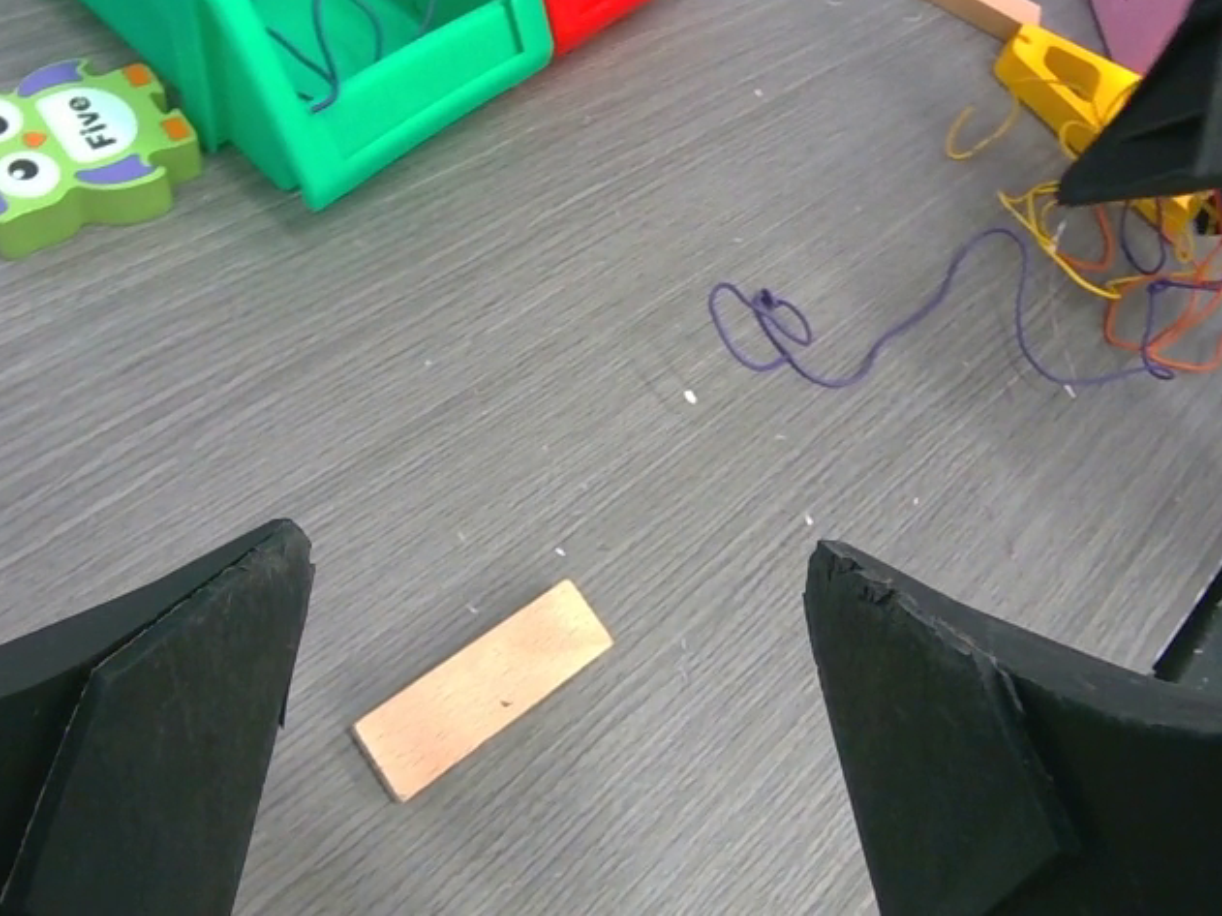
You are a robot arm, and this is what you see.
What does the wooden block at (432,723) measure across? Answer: Approx. 0.9in
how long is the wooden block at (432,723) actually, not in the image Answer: Approx. 3.0in
